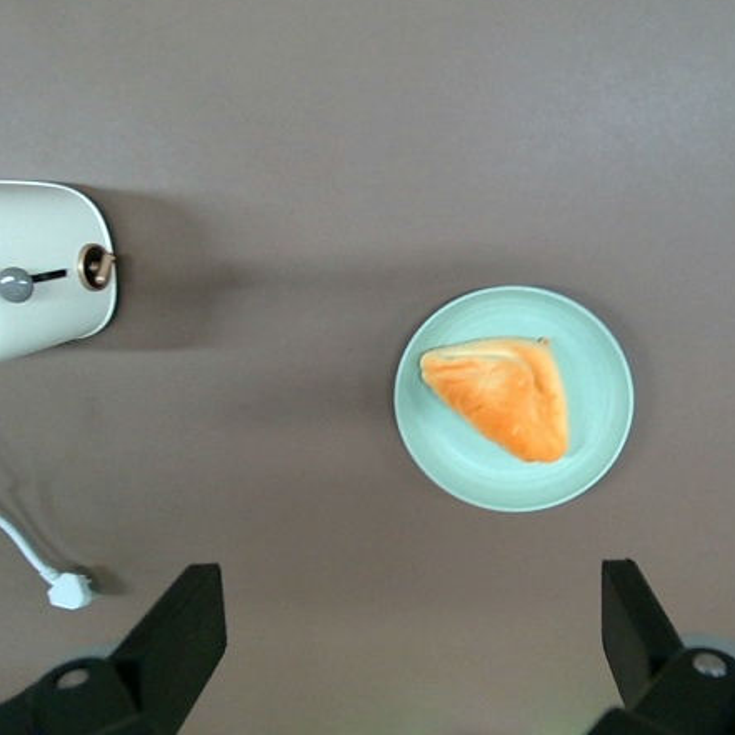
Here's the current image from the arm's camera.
fingers to the toaster near [2, 277] forward along the gripper's axis:
28.4 cm
wrist cam up-down from the gripper's centerline to the toaster near [2, 277]:
Up: 5.7 cm
sideways move to the toaster near [2, 277]:
Left: 30.1 cm
